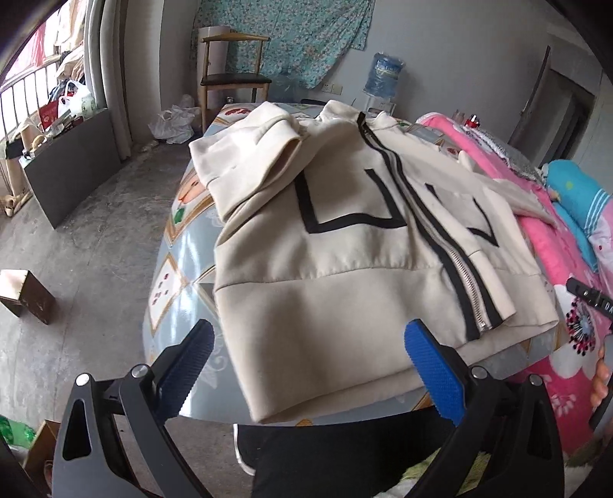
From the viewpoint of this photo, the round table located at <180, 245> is 21.1 cm away.
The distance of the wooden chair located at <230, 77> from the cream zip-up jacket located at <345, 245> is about 139.4 cm.
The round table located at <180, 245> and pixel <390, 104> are 196.2 cm apart.
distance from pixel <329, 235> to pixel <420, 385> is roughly 15.3 cm
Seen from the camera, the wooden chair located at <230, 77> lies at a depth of 101.1 cm.
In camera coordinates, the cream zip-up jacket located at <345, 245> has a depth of 20.2 cm.
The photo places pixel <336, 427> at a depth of 17.0 cm.
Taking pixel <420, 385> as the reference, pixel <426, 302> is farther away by 3.3 cm.
